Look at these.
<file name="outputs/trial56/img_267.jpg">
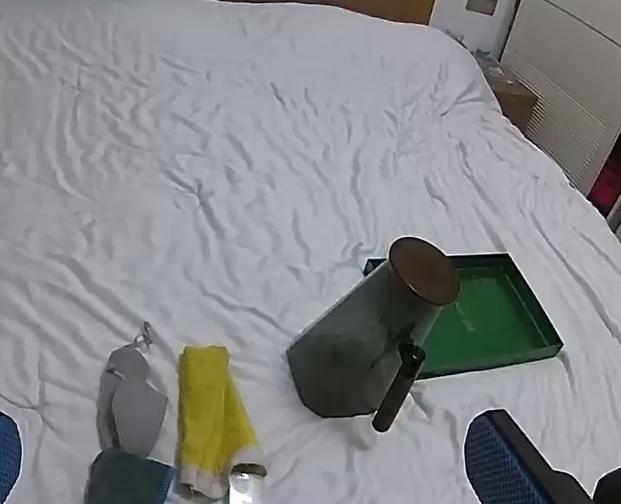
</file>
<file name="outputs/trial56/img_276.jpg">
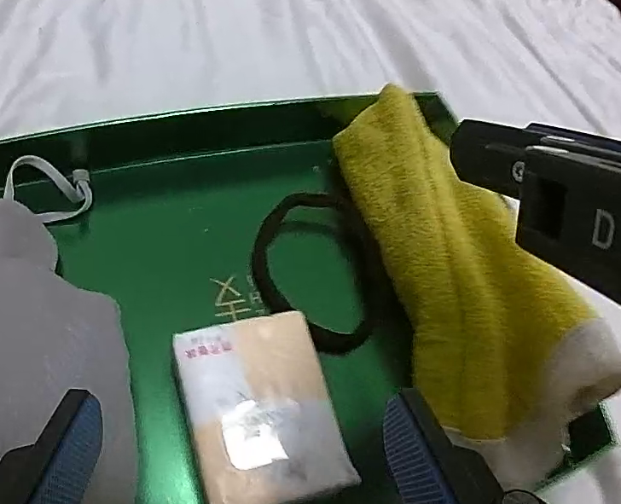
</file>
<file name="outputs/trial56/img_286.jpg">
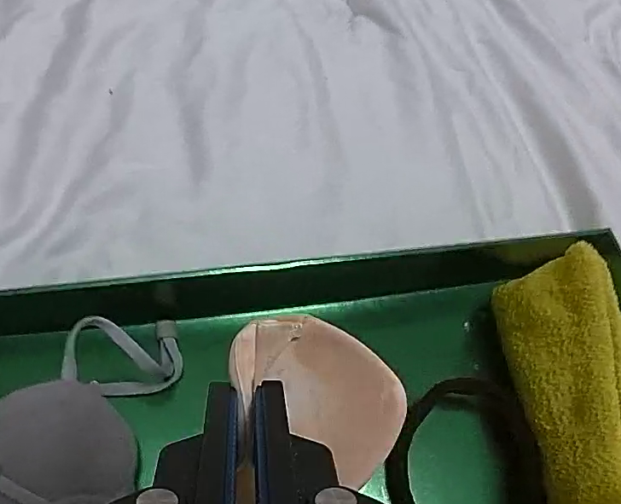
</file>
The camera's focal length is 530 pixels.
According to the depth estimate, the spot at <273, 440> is 3.7 inches from the camera.
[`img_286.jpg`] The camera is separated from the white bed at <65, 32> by 10.8 inches.
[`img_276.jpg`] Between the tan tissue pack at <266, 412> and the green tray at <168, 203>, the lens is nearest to the tan tissue pack.
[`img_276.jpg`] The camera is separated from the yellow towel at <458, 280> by 8.6 inches.
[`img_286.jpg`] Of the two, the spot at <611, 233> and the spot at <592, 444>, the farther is the spot at <611, 233>.
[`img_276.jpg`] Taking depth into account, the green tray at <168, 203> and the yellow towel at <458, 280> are 5.5 inches apart.
